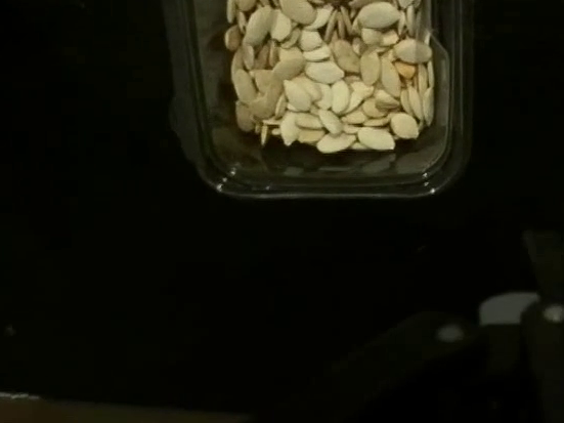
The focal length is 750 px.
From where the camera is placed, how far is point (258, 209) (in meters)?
0.46

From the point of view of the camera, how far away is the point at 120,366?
1.678 feet

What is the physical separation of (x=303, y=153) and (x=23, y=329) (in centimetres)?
23.3

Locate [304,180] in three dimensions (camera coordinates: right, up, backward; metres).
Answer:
(0.012, 0.016, -0.392)

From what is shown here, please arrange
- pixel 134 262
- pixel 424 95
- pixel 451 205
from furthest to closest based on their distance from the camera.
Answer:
pixel 134 262
pixel 451 205
pixel 424 95

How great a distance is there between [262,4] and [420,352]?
0.30 m

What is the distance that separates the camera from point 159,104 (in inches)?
17.53

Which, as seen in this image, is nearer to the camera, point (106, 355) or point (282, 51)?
point (282, 51)

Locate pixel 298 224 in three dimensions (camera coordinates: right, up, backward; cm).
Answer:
(1.1, -0.8, -45.4)

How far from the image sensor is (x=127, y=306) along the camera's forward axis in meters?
0.50

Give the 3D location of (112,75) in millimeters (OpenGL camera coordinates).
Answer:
(-92, 76, -445)

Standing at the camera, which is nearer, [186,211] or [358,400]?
[358,400]

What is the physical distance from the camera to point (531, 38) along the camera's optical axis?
0.39m

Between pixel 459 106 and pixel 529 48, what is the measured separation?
5.5cm

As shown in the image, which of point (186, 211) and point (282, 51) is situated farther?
point (186, 211)

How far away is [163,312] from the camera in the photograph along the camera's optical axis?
1.614ft

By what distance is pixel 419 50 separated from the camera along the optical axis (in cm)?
37.8

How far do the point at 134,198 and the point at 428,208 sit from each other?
0.17 meters

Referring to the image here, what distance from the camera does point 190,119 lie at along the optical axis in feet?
1.31

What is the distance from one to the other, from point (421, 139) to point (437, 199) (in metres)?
0.06

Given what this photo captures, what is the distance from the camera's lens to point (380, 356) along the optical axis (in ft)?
0.37

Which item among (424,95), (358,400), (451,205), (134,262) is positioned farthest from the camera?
(134,262)

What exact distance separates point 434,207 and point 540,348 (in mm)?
327
